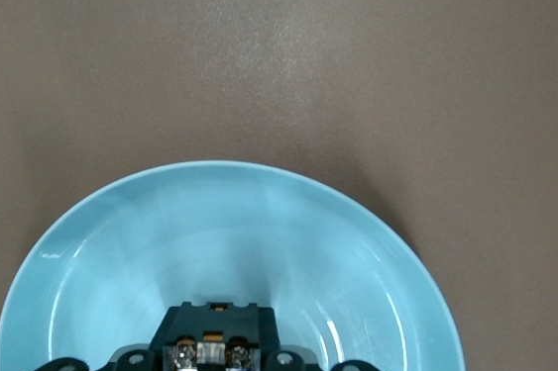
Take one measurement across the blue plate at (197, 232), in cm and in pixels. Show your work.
Physical size ≈ 16.1 cm
Opposite edges: (21, 266), (445, 303)
Apparent size = √((445 − 21)² + (303 − 266)²) = 426 px
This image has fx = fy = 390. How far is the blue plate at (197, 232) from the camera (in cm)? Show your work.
Distance from the camera = focal length × physical size / apparent size = 390 × 16.1 / 426 = 14.7 cm
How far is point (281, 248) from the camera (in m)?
0.155
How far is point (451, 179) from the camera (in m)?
0.153
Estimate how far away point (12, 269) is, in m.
0.171
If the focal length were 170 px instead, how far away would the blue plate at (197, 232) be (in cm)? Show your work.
Distance from the camera = focal length × physical size / apparent size = 170 × 16.1 / 426 = 6.4 cm
